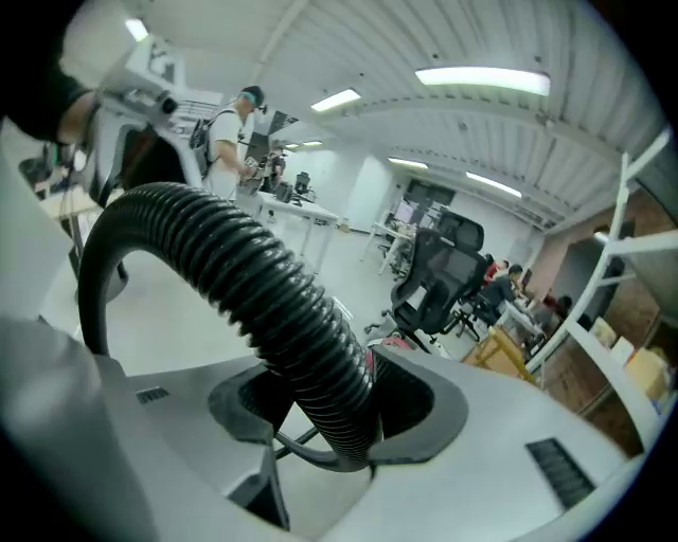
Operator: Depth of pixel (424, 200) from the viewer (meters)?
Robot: 4.83 meters.
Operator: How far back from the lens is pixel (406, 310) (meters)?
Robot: 1.11 meters.
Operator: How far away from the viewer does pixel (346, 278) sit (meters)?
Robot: 2.23 meters.
